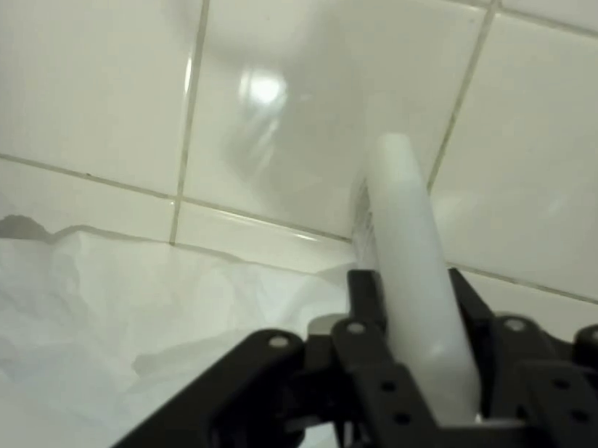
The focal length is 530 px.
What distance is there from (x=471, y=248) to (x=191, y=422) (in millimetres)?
185

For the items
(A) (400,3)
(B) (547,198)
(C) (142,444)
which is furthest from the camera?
(B) (547,198)

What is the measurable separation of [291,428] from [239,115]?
15.1cm

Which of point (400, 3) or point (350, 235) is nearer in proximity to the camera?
point (400, 3)

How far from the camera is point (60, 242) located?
266 millimetres

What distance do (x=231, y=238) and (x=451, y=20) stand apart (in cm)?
13.5

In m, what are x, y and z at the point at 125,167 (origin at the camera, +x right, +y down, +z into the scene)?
(-0.080, -0.026, 0.250)

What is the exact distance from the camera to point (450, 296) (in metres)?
0.142

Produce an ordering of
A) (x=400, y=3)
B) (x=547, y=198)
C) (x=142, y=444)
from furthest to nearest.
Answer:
(x=547, y=198) > (x=400, y=3) > (x=142, y=444)

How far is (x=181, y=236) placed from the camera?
0.260m

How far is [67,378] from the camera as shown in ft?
0.959

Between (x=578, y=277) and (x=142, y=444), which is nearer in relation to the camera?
(x=142, y=444)

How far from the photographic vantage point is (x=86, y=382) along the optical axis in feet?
0.951

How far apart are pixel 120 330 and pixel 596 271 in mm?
233

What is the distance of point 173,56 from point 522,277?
0.187 m

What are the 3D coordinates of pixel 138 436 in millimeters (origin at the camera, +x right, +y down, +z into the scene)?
(-28, 36, 91)

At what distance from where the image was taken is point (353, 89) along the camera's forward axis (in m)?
0.227

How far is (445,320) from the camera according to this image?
0.455ft

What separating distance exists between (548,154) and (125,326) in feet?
0.709

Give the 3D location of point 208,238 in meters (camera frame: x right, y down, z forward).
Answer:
(-0.044, 0.007, 0.258)

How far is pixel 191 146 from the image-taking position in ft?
0.797

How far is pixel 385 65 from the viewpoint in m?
0.222
